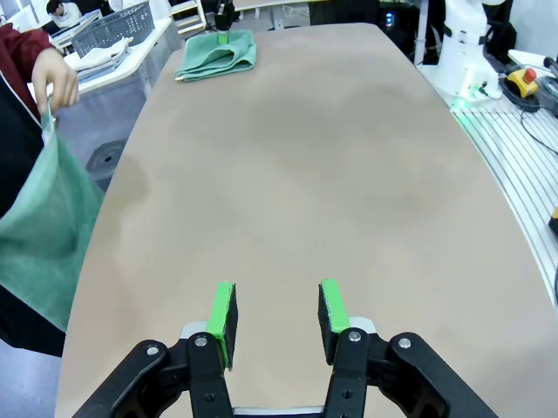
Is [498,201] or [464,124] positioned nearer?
[498,201]

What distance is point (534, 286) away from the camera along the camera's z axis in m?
0.278

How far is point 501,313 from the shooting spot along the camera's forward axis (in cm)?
27.0

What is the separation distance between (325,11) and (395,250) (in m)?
1.821

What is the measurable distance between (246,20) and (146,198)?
11.593 ft

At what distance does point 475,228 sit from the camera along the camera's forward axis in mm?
339

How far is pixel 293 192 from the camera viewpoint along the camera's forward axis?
0.411 meters

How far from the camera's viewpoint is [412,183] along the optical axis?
15.60 inches

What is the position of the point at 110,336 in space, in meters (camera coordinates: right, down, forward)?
(-0.196, 0.143, 0.316)

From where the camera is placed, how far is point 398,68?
0.593m

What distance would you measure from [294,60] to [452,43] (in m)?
0.416

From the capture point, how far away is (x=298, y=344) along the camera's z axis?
0.292 metres

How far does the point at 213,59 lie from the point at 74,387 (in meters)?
0.703

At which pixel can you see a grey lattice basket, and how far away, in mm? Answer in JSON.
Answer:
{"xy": [118, 22], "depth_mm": 874}

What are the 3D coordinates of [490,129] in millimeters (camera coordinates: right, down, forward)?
(533, -213, 649)

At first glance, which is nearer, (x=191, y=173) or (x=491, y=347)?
(x=491, y=347)

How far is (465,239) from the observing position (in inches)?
13.15

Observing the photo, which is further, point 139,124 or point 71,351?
point 139,124
